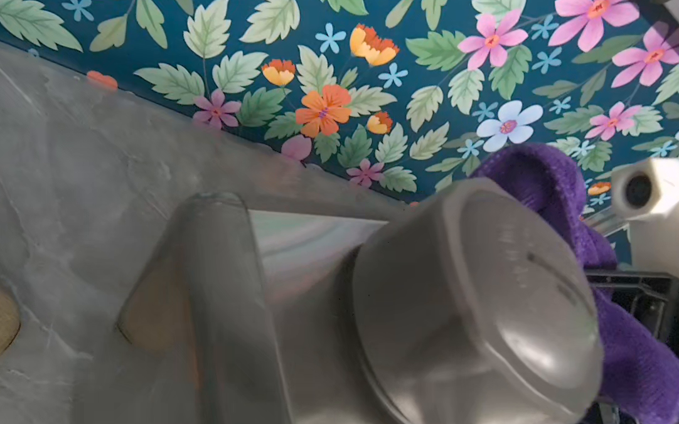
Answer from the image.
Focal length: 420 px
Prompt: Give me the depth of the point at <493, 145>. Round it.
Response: 65 cm

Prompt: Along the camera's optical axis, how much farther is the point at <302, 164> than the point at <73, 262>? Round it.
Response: 25 cm

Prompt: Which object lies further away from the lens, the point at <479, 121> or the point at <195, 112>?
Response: the point at <479, 121>

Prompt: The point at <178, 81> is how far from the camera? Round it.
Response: 49 cm

